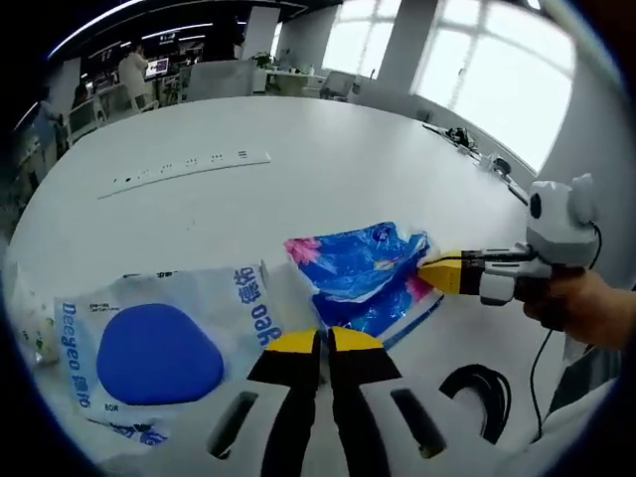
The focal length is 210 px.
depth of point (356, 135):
48 cm
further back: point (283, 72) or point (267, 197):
Point (283, 72)
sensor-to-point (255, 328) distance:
12 cm
